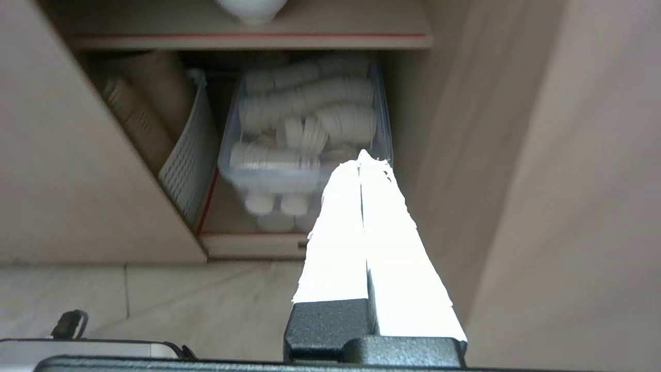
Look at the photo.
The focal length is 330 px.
**Question:** distance from camera to pixel (x=85, y=174) in cm? No need to be exact. Leave out the unit.
**Answer:** 47

**Question:** Compare the depth of the shelf at (x=248, y=35) and pixel (x=355, y=84). Which is farther?
**Answer:** pixel (x=355, y=84)

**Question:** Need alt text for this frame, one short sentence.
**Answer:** A robot gripper with white-wrapped fingers points into an open cabinet holding a clear bin of pale stacked items and a white basket.

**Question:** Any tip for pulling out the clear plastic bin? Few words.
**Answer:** Keep it level, slide out slowly

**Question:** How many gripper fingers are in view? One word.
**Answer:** Two

